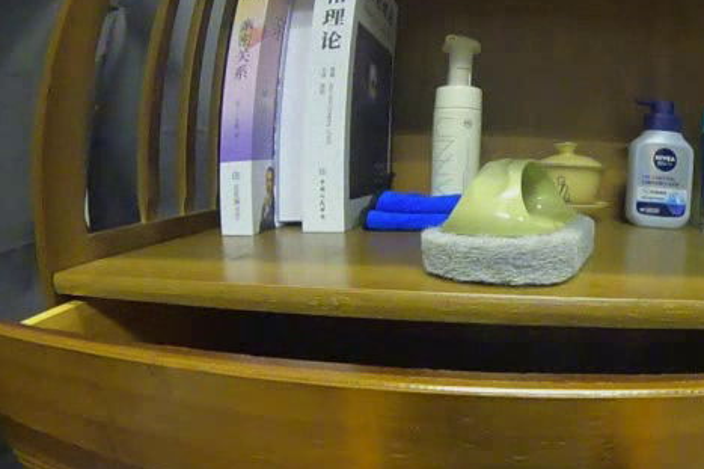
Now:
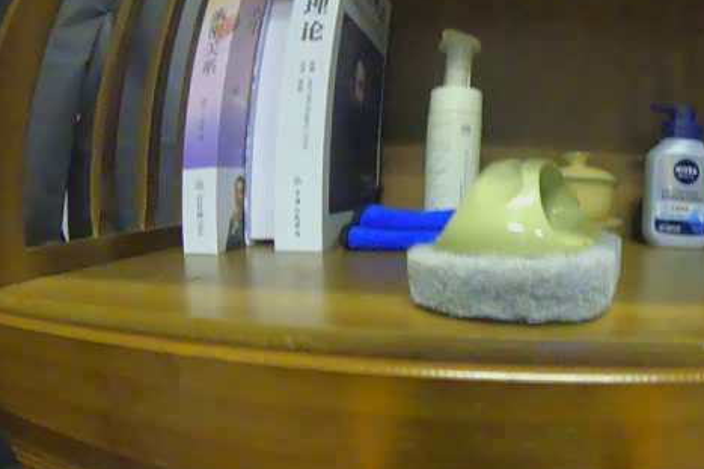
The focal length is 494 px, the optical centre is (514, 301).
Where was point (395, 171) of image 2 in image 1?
[405, 158]
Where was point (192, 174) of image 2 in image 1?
[228, 166]
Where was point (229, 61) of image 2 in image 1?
[259, 66]
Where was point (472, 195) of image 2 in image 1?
[470, 188]
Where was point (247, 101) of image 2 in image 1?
[275, 101]
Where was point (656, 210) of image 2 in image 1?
[637, 194]
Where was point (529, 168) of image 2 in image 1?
[515, 167]
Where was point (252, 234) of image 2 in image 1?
[281, 217]
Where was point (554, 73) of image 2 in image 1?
[547, 69]
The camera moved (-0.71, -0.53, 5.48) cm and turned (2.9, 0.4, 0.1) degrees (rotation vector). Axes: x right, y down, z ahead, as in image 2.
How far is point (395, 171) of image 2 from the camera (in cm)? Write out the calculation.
In image 1: (405, 158)
Lens distortion: too large to triangulate
Estimated depth ≈ 44.5 cm
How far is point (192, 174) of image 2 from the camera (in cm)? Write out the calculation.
In image 1: (228, 166)
Lens distortion: too large to triangulate
Estimated depth ≈ 25.4 cm
